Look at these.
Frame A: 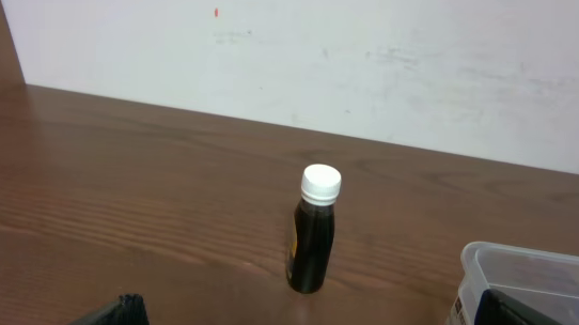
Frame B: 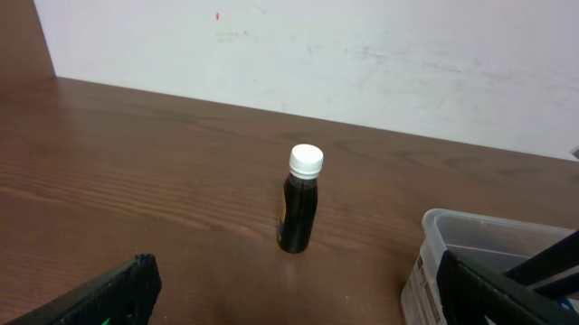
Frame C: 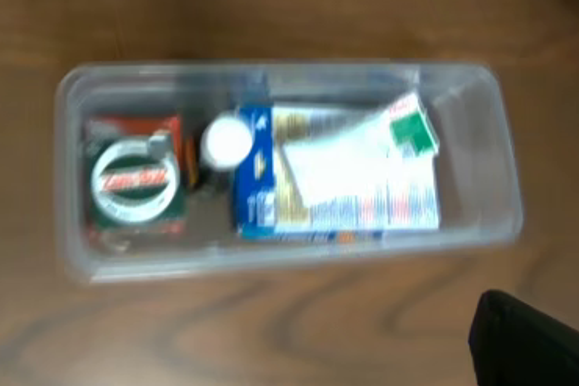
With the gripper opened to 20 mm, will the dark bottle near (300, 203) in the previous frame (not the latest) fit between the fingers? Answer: no
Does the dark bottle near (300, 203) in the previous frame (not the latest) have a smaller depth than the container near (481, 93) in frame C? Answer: yes
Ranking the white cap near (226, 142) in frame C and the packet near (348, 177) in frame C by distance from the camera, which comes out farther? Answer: the packet
